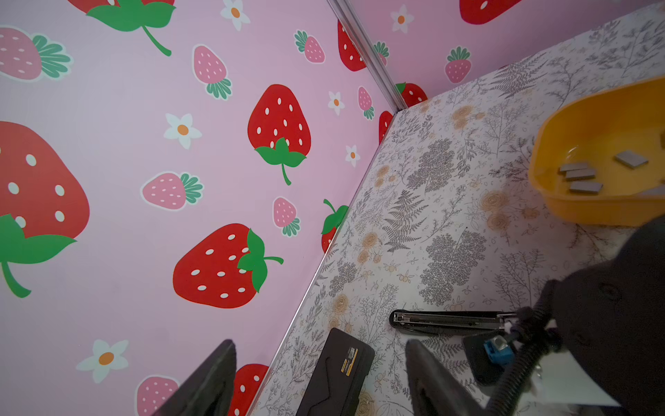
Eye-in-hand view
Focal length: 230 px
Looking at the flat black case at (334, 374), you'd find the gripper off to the left in this shot.
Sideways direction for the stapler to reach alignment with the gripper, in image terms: left.
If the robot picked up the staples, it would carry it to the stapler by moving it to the left in the frame.
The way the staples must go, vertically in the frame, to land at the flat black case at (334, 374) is down.
